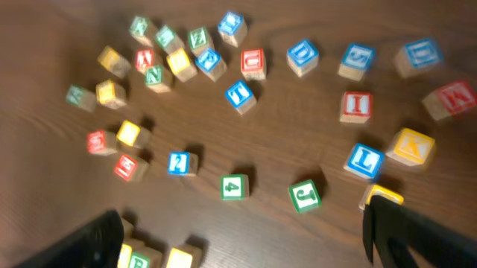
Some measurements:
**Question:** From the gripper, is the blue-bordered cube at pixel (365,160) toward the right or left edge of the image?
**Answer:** right

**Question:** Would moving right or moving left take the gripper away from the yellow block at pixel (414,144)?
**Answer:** left

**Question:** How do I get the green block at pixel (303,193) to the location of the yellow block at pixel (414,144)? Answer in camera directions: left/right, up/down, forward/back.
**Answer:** 0.11 metres to the right / 0.06 metres up / 0.02 metres back

